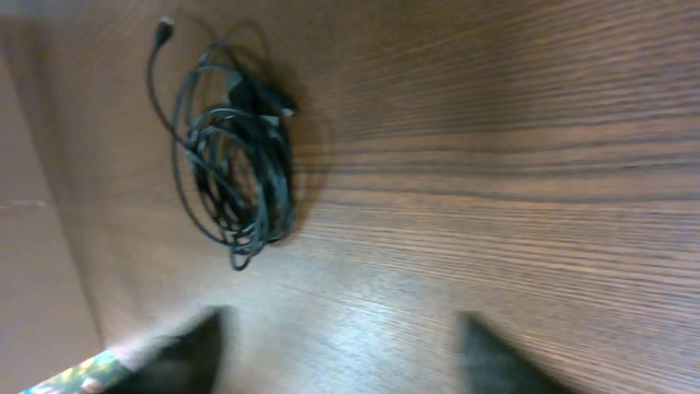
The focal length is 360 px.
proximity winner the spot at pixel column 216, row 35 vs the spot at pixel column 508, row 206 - the spot at pixel column 508, row 206
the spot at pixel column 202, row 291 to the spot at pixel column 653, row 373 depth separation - 25.5 cm
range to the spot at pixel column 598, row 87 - 11.8 cm
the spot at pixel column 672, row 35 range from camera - 10.4 cm
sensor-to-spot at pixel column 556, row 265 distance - 14.1 cm
